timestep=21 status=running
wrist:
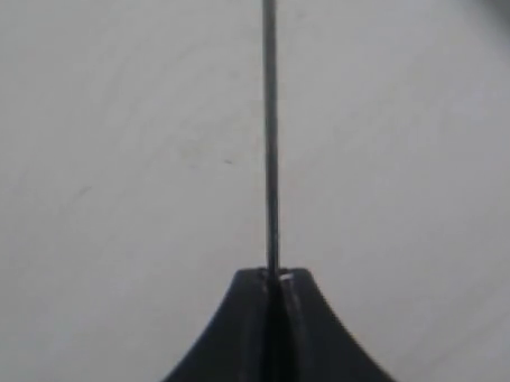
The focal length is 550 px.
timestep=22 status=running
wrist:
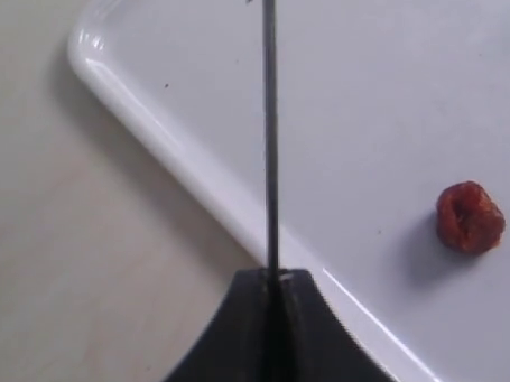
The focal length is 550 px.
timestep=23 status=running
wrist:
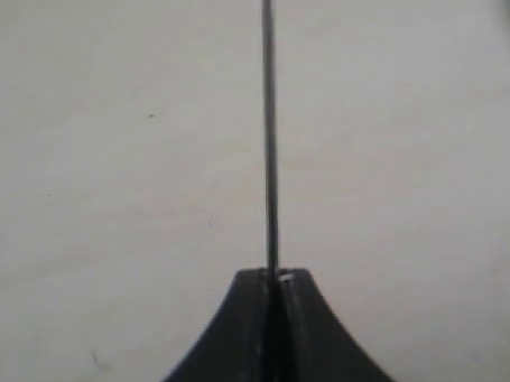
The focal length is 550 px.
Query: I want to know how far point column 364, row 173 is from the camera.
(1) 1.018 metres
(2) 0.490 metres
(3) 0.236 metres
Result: 3
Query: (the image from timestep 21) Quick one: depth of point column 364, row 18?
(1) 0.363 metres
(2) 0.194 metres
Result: 2
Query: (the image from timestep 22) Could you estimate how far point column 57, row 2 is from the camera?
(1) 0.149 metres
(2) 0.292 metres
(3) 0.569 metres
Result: 2
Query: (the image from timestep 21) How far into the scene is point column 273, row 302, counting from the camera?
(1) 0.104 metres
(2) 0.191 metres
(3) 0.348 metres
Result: 1
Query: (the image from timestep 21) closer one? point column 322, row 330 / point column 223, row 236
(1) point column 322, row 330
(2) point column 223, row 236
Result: 1
